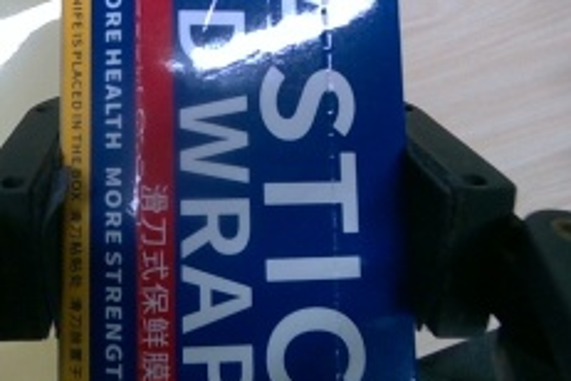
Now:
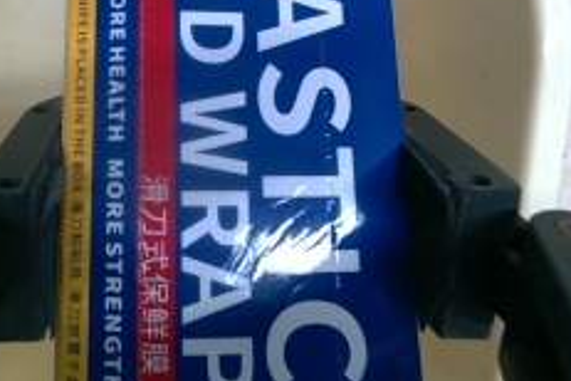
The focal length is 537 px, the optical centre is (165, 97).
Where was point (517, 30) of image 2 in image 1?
hidden
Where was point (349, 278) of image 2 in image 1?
moved
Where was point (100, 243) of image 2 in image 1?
moved
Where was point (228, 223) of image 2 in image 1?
moved
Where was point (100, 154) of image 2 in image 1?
moved
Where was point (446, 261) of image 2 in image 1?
on the gripper
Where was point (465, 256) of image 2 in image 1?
on the gripper
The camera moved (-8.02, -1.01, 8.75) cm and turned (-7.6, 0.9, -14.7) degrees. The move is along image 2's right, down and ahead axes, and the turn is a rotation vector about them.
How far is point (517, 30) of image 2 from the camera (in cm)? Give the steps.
Same point in image 1: hidden, so can't triangulate
Depth by eye ≈ 11.2 cm
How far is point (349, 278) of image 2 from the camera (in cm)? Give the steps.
Same point in image 1: it moved, so can't triangulate
Depth by eye ≈ 8.0 cm
